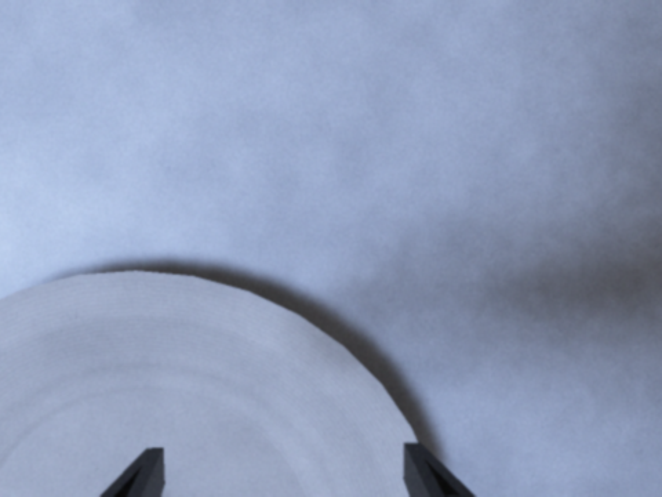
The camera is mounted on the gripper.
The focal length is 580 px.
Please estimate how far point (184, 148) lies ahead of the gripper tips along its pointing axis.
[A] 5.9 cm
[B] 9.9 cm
[B]
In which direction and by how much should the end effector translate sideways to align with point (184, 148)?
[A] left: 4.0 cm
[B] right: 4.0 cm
[A]
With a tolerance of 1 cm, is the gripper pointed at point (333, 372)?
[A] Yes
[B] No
[B]
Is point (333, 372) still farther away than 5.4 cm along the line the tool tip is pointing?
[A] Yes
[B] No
[A]
